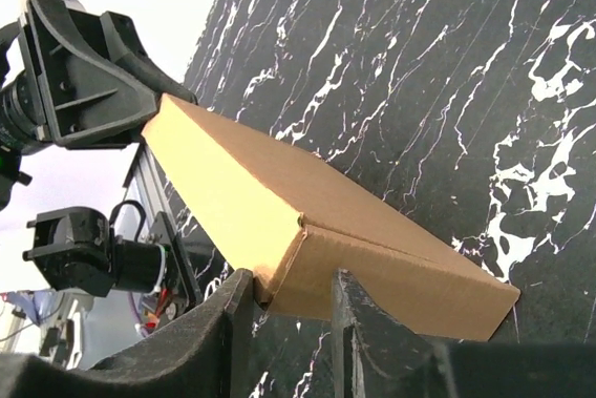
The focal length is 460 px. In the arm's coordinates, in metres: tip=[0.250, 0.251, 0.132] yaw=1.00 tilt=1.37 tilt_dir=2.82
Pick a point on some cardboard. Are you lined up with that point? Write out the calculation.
Cardboard: pixel (295, 224)
Going straight down, the gripper lands at: (461, 312)
Gap right in the picture ≈ 0.013 m (as if seen from straight overhead; perspective puts the point's pixel left of the landing spot)
Gap up in the picture ≈ 0.013 m
Picture right, in the arm's axes = (cos(yaw), sin(yaw)) = (cos(1.00), sin(1.00)) = (0.540, 0.841)
Picture up, in the arm's axes = (-sin(yaw), cos(yaw)) = (-0.841, 0.540)
Move = gap right × picture right + gap up × picture up = 0.013 × (0.540, 0.841) + 0.013 × (-0.841, 0.540) = (-0.004, 0.018) m
New position = tip + move = (0.250, 0.251) + (-0.004, 0.018) = (0.246, 0.269) m
Distance to move = √((-0.004)² + 0.018²) = 0.018 m
Lined up (within 0.02 m)? 0.018 < 0.02, so yes
